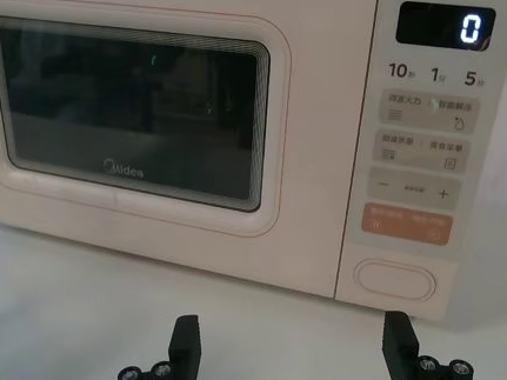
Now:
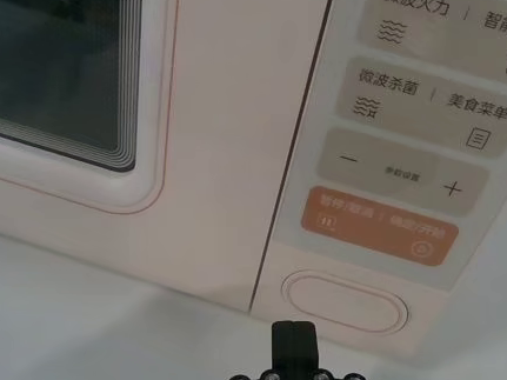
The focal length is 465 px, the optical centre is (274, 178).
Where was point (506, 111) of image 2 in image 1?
[460, 147]
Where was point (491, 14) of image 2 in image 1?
[441, 101]
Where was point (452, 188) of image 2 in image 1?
[443, 194]
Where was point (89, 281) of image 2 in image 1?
[229, 289]
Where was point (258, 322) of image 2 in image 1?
[340, 305]
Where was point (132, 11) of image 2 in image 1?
[262, 120]
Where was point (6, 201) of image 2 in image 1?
[179, 239]
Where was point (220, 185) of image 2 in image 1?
[312, 210]
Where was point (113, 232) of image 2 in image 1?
[246, 251]
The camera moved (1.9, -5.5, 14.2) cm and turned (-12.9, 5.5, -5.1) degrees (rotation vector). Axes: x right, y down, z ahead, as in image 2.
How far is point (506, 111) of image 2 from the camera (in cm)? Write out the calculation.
Match in image 1: (460, 147)
Lens distortion: small
Without the rotation = (460, 147) rotated by (12.9, -5.5, 5.1) degrees = (422, 56)
Shift in x = 422 − 506 = -84 px
Pixels from centre = 422 − 274 = 148 px
Depth = (focal length × move right − pixels from centre × move ahead) / shift = (465 × 1.9 − 148 × 14.2) / (-84) = (883.5 − 2101.6) / (-84) = -1218.1 / (-84) = 14.5 cm
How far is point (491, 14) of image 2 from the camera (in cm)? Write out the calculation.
Match in image 1: (441, 101)
Lens distortion: small
Without the rotation = (441, 101) rotated by (12.9, -5.5, 5.1) degrees = (412, 6)
Shift in x = 412 − 491 = -79 px
Pixels from centre = 412 − 274 = 138 px
Depth = (focal length × move right − pixels from centre × move ahead) / shift = (465 × 1.9 − 138 × 14.2) / (-79) = (883.5 − 1959.6) / (-79) = -1076.1 / (-79) = 13.6 cm
